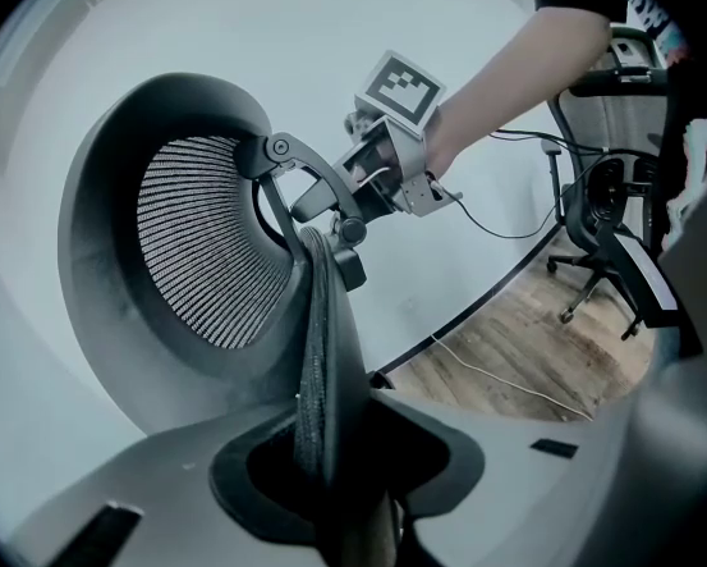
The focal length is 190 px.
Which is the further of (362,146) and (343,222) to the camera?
(343,222)

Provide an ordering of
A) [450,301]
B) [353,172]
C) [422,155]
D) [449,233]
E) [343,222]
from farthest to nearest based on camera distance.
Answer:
[450,301]
[449,233]
[343,222]
[353,172]
[422,155]

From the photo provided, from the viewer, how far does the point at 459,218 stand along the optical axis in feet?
2.60

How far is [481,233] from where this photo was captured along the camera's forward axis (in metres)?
0.85

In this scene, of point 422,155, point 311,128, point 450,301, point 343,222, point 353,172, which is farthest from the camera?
point 450,301

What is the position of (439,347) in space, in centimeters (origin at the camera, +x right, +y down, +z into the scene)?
(47.4, 34.6, 98.5)

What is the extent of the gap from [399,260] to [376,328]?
0.34m

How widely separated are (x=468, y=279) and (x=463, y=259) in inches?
4.91

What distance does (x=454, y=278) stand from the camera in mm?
898

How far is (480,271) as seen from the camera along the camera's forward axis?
3.028 feet

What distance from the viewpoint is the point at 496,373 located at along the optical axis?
728 mm

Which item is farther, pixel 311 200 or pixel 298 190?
pixel 298 190

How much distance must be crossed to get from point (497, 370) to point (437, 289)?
479 mm

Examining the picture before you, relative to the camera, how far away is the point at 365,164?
183mm

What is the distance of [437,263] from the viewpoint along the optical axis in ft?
2.78

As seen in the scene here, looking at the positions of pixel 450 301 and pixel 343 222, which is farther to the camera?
pixel 450 301

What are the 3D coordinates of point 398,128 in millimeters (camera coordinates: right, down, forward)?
(40, -133, 141)

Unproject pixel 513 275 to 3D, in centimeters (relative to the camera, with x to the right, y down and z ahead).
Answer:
(96.1, -5.9, 99.0)

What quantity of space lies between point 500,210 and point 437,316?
2.076 ft

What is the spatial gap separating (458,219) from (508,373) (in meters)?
0.73

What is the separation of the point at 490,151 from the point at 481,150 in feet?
0.21

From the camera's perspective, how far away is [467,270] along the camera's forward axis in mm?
900

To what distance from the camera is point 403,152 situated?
0.15 metres
